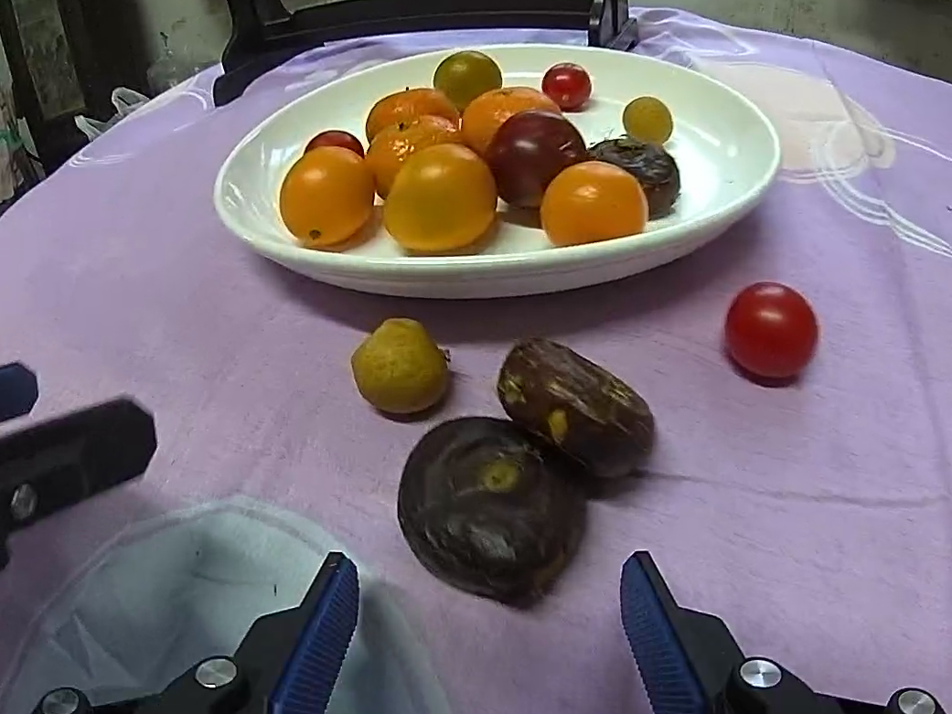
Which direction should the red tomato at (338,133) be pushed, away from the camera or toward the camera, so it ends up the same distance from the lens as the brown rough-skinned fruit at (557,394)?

toward the camera

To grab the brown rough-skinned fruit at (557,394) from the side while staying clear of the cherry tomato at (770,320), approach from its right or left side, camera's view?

left

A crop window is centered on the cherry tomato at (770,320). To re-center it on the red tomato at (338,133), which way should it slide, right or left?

left

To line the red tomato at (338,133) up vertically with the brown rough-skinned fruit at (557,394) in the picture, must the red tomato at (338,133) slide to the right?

yes

